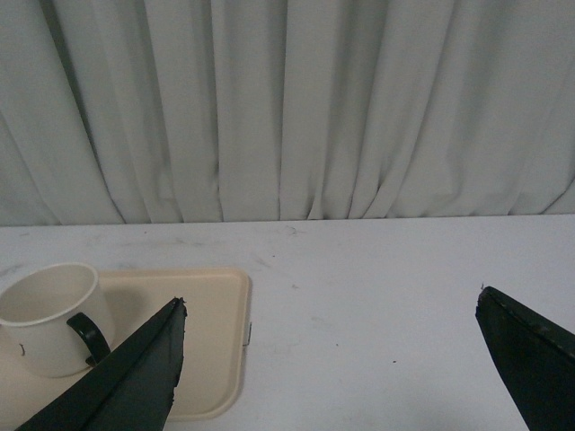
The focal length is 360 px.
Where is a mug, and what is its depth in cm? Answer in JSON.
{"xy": [55, 332], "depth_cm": 33.5}
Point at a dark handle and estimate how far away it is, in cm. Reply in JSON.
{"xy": [91, 334], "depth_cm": 33.5}
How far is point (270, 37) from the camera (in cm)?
45.7
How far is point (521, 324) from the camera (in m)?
0.081
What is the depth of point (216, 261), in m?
0.546
